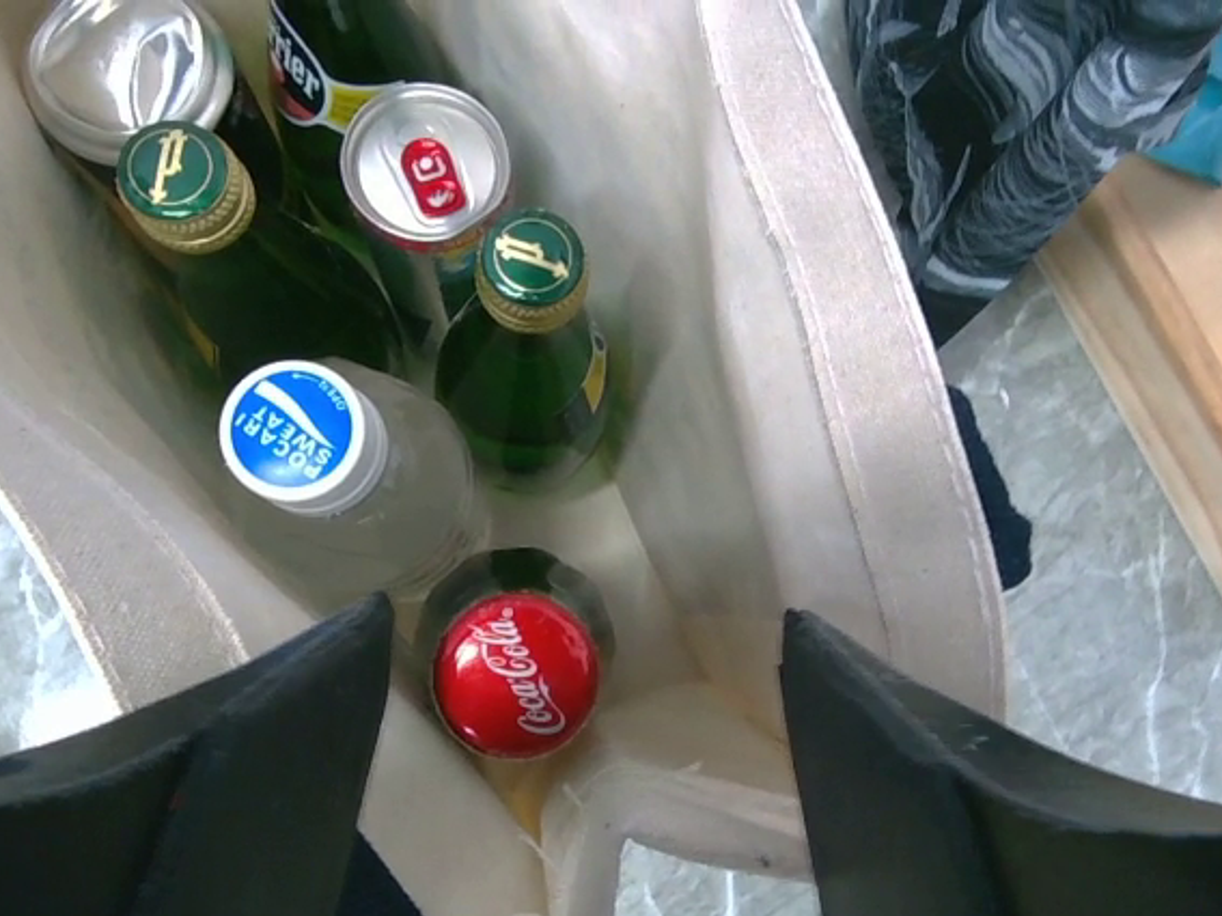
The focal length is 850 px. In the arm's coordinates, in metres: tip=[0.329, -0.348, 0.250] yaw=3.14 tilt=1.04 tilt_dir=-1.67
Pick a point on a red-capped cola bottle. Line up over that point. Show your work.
Red-capped cola bottle: pixel (518, 636)
Going straight down, the gripper lands at: (584, 622)
Error right in the picture ≈ -0.012 m
Error up in the picture ≈ -0.002 m
Picture right, in the arm's axes = (cos(yaw), sin(yaw)) = (cos(3.14), sin(3.14)) = (-1.000, 0.002)
Picture up, in the arm's axes = (-sin(yaw), cos(yaw)) = (-0.002, -1.000)
Move = error right × picture right + error up × picture up = -0.012 × (-1.000, 0.002) + (-0.002) × (-0.002, -1.000) = (0.012, 0.002) m
Goal = tip + move = (0.329, -0.348) + (0.012, 0.002) = (0.341, -0.346) m
Length of the move = √(0.012² + 0.002²) = 0.012 m
Lined up already (within 0.02 m)? 0.012 < 0.02, so yes
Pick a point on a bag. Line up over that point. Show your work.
Bag: pixel (789, 475)
Going straight down, the gripper lands at: (584, 622)
Error right in the picture ≈ 0.044 m
Error up in the picture ≈ 0.032 m
Picture right, in the arm's axes = (cos(yaw), sin(yaw)) = (cos(3.14), sin(3.14)) = (-1.000, 0.002)
Picture up, in the arm's axes = (-sin(yaw), cos(yaw)) = (-0.002, -1.000)
Move = error right × picture right + error up × picture up = 0.044 × (-1.000, 0.002) + 0.032 × (-0.002, -1.000) = (-0.044, -0.032) m
Goal = tip + move = (0.329, -0.348) + (-0.044, -0.032) = (0.285, -0.380) m
Length of the move = √((-0.044)² + (-0.032)²) = 0.054 m
Lined up already (within 0.02 m)? 0.054 ≥ 0.02, so no
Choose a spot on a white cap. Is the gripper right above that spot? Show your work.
White cap: pixel (302, 436)
Going straight down, the gripper lands at: (584, 622)
Error right in the picture ≈ -0.056 m
Error up in the picture ≈ 0.038 m
Picture right, in the arm's axes = (cos(yaw), sin(yaw)) = (cos(3.14), sin(3.14)) = (-1.000, 0.002)
Picture up, in the arm's axes = (-sin(yaw), cos(yaw)) = (-0.002, -1.000)
Move = error right × picture right + error up × picture up = -0.056 × (-1.000, 0.002) + 0.038 × (-0.002, -1.000) = (0.056, -0.038) m
Goal = tip + move = (0.329, -0.348) + (0.056, -0.038) = (0.385, -0.386) m
Length of the move = √(0.056² + (-0.038)²) = 0.068 m
Lined up (within 0.02 m)? 0.068 ≥ 0.02, so no
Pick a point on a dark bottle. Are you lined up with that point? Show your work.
Dark bottle: pixel (268, 292)
Going straight down, the gripper lands at: (584, 622)
Error right in the picture ≈ -0.083 m
Error up in the picture ≈ 0.098 m
Picture right, in the arm's axes = (cos(yaw), sin(yaw)) = (cos(3.14), sin(3.14)) = (-1.000, 0.002)
Picture up, in the arm's axes = (-sin(yaw), cos(yaw)) = (-0.002, -1.000)
Move = error right × picture right + error up × picture up = -0.083 × (-1.000, 0.002) + 0.098 × (-0.002, -1.000) = (0.083, -0.098) m
Goal = tip + move = (0.329, -0.348) + (0.083, -0.098) = (0.412, -0.446) m
Length of the move = √(0.083² + (-0.098)²) = 0.128 m
Lined up (within 0.02 m)? 0.128 ≥ 0.02, so no
